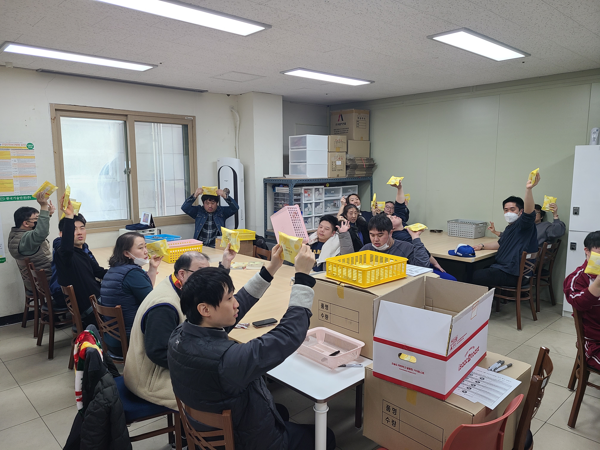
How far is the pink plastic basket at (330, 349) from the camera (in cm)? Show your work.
Edge pixels: (305, 338), (357, 358)
Real size ≈ 28.4 cm
Size in the image = √((357 - 305)² + (358 - 338)²) = 56 px
Focal length ≈ 450 px
Distance = focal length · real size / size in the image = 450 · 28.4 / 56 = 228.2 cm
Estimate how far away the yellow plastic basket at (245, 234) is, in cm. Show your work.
Edge pixels: (233, 229), (254, 238)
Real size ≈ 30.4 cm
Size in the image = √((254 - 233)² + (238 - 229)²) = 23 px
Distance = focal length · real size / size in the image = 450 · 30.4 / 23 = 594.8 cm
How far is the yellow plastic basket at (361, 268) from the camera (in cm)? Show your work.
Edge pixels: (326, 267), (405, 270)
Real size ≈ 45.2 cm
Size in the image = √((405 - 326)² + (270 - 267)²) = 79 px
Distance = focal length · real size / size in the image = 450 · 45.2 / 79 = 257.5 cm
